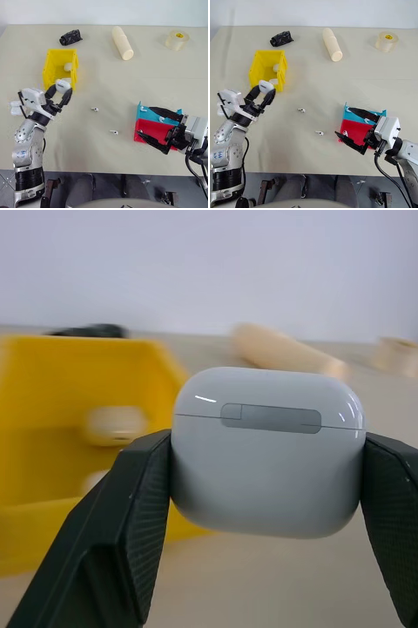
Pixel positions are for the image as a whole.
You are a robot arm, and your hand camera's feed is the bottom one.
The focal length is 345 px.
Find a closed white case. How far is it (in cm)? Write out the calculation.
Pixel: (266, 463)
Edge pixels: (171, 445), (361, 460)
Size in pixels = √((361 − 171)² + (460 − 445)²) = 191 px
True size ≈ 5.0 cm
Distance from the camera = focal length × true size ÷ size in pixels = 345 × 5.0 ÷ 191 = 9.0 cm
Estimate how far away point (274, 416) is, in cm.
8.7
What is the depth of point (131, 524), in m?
0.062
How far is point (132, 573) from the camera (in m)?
0.062
